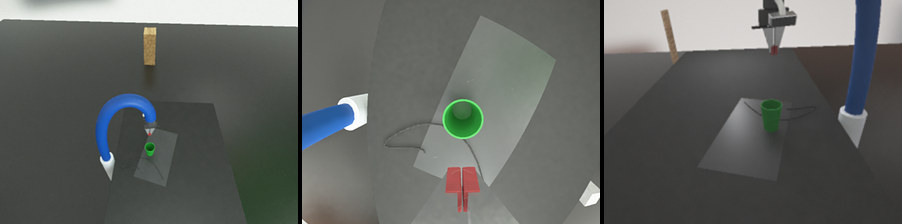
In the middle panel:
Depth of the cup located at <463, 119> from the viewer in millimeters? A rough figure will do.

340 millimetres from the camera.

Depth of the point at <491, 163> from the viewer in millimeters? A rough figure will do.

364 millimetres from the camera.

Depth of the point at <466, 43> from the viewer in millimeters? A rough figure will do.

311 millimetres from the camera.

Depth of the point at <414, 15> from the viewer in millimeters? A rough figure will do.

302 millimetres from the camera.

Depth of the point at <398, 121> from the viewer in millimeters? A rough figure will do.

355 millimetres from the camera.

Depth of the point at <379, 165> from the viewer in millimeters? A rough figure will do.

386 millimetres from the camera.

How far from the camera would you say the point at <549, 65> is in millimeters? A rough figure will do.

306 millimetres, roughly.

